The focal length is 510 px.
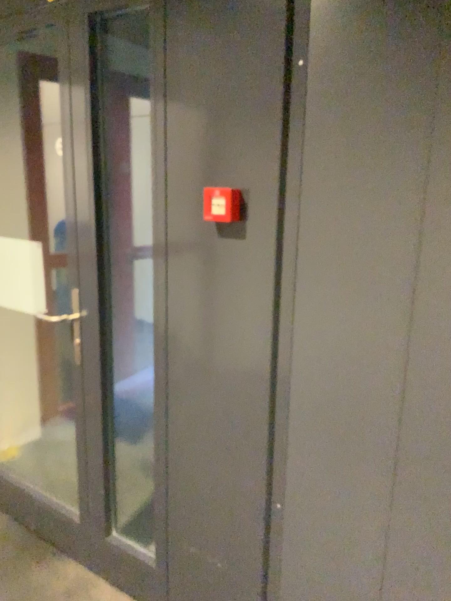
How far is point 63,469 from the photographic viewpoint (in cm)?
258

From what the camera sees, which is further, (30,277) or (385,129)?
(30,277)

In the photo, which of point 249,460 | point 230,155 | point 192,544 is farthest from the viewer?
point 192,544

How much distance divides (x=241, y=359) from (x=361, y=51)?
822 millimetres

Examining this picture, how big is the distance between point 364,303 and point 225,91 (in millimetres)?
645

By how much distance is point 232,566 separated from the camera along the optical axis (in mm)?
1590

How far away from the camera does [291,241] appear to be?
4.26ft

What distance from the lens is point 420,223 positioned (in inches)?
43.5

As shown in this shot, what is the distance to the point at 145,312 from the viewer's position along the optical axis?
139 inches

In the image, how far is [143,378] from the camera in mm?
3488

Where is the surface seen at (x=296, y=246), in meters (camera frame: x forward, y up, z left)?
(1.30, 0.12, -0.18)

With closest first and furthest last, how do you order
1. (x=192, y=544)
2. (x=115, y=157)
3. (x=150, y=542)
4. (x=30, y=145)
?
(x=192, y=544) < (x=150, y=542) < (x=30, y=145) < (x=115, y=157)

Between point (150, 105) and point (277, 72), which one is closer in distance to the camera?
point (277, 72)

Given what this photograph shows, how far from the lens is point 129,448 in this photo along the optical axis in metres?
2.00

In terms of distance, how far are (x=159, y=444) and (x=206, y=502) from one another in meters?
0.24

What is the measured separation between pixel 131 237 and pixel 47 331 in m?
0.81

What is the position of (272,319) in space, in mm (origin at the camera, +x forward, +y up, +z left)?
(1348, -67, -127)

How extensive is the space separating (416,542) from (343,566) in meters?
0.24

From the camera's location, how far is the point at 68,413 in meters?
3.35

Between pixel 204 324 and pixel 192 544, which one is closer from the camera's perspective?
pixel 204 324

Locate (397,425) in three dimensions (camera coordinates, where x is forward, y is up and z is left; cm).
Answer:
(122, -32, -41)

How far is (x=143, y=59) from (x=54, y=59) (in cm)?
52

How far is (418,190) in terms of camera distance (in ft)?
3.61
